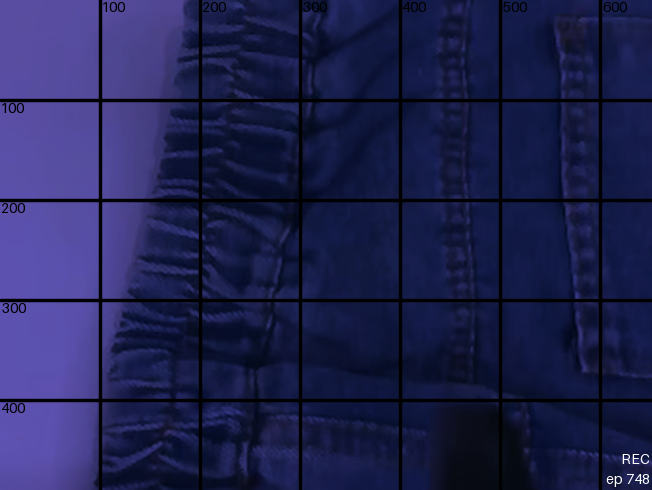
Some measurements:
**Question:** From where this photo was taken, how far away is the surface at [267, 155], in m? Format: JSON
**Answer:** {"estimate_m": 0.349}

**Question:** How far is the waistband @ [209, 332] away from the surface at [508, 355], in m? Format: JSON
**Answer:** {"estimate_m": 0.088}

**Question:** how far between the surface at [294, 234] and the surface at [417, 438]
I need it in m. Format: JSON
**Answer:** {"estimate_m": 0.068}

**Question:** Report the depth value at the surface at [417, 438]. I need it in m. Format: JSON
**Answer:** {"estimate_m": 0.325}

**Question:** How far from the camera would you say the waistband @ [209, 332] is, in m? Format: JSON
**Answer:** {"estimate_m": 0.333}

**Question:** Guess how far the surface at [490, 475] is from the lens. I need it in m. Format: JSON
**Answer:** {"estimate_m": 0.109}

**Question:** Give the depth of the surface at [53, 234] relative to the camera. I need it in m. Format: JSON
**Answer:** {"estimate_m": 0.354}

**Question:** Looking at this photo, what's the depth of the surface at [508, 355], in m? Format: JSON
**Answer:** {"estimate_m": 0.348}

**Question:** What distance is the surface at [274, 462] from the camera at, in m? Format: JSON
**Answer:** {"estimate_m": 0.317}

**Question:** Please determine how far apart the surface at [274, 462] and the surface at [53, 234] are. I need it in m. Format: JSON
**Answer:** {"estimate_m": 0.099}

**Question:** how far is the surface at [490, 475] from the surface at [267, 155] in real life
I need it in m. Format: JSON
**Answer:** {"estimate_m": 0.246}

